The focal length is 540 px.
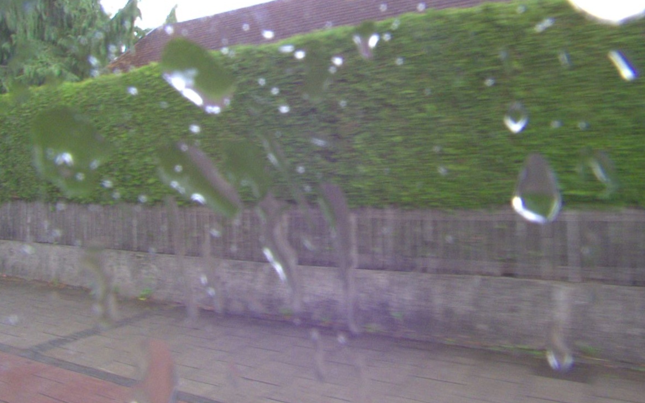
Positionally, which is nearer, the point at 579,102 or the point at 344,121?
the point at 579,102

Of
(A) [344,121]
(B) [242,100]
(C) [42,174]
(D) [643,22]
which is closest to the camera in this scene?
(D) [643,22]

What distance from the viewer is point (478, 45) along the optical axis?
168 inches

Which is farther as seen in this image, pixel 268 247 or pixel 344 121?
pixel 268 247

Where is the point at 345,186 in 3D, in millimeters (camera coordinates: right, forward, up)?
(202, 4826, 126)

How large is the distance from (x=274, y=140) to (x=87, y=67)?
6.81 m

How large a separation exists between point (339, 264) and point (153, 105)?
2833 millimetres

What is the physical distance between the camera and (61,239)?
282 inches

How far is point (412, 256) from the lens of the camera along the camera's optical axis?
4.62 m

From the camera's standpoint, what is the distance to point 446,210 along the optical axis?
447 centimetres

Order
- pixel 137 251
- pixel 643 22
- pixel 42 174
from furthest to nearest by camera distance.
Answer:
pixel 42 174
pixel 137 251
pixel 643 22

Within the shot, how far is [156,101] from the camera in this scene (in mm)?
6010

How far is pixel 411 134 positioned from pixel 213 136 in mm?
2139

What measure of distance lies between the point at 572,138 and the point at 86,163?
5.51 metres

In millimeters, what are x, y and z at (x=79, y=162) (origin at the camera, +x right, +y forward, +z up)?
(-3064, 6748, 481)

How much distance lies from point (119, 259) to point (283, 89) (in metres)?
3.00

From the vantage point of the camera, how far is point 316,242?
5.07m

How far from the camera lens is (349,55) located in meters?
4.85

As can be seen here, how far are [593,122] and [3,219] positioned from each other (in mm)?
7908

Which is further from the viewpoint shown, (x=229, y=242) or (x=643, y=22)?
(x=229, y=242)

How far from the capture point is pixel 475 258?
4.35 meters

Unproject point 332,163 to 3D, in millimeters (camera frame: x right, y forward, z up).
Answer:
(88, 4925, 338)

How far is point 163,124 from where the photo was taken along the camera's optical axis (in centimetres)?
589
